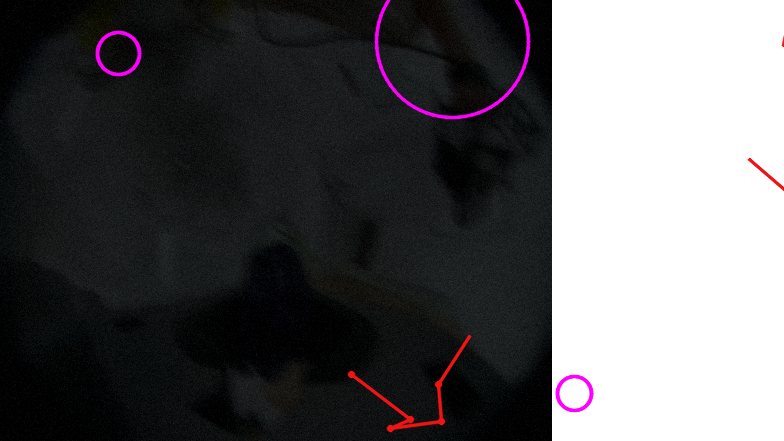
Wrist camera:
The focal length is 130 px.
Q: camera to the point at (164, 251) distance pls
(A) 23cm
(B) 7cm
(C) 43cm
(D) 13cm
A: (A)
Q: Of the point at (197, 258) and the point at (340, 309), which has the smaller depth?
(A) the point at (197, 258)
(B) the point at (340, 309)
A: (B)
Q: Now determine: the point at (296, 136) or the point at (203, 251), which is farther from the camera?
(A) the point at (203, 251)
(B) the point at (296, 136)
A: (B)
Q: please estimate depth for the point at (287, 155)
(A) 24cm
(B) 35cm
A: (B)
